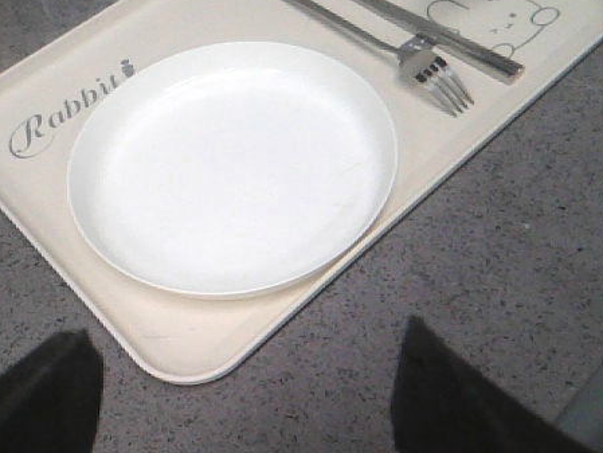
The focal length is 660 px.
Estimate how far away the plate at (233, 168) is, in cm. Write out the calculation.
Actual span ≈ 18.1 cm
Edge pixels: (69, 170), (395, 170)
Span in pixels = 395 - 69 = 326 px
Distance = focal length × actual span / span in pixels = 660 × 18.1 / 326 = 36.6 cm
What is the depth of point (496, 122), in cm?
37.7
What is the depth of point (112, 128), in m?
0.398
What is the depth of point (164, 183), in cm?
37.9
